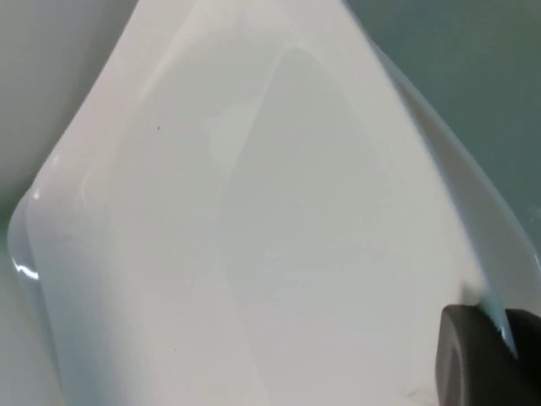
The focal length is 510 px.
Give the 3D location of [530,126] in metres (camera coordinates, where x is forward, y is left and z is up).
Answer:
(0.205, -0.107, 0.032)

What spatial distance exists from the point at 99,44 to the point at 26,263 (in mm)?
144

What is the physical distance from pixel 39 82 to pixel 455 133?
21.2 centimetres

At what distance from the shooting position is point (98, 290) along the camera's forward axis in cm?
30.1

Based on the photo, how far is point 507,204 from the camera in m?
0.206

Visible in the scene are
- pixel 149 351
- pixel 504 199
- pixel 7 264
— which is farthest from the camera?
pixel 7 264

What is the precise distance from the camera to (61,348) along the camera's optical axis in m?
0.303

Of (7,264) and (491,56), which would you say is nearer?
(491,56)

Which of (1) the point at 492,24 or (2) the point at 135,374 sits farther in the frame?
(2) the point at 135,374

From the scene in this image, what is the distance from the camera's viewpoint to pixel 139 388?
10.90 inches

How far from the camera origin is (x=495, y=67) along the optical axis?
0.707ft

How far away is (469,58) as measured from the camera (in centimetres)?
22.2

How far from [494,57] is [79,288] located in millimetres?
254

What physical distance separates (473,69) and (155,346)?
21.0cm

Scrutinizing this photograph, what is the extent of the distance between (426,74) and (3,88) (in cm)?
21.0

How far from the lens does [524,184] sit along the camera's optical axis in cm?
20.4

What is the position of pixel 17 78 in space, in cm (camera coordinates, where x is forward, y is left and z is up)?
(26.9, 12.8, 6.3)

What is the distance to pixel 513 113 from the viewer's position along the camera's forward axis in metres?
0.209

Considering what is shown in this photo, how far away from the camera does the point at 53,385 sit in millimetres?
288

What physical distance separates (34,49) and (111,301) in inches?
5.47

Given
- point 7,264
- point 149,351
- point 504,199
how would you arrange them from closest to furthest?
point 504,199 < point 149,351 < point 7,264

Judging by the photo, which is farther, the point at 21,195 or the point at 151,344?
the point at 21,195

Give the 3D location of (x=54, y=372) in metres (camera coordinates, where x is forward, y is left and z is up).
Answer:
(0.294, 0.121, -0.095)
